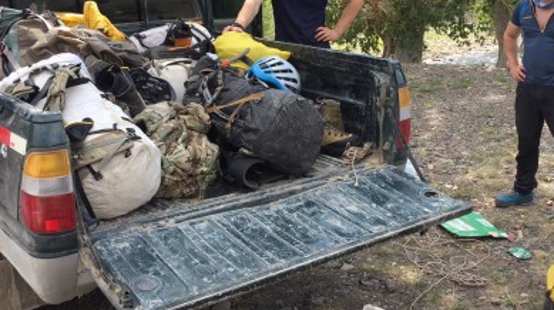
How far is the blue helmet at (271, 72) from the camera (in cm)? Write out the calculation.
Endpoints: (248, 70), (301, 82)
True size ≈ 30.4 cm
Size in pixels = √((301 - 248)² + (82 - 70)²) = 54 px
Focal length ≈ 710 px
Depth = focal length · true size / size in pixels = 710 · 30.4 / 54 = 399.7 cm
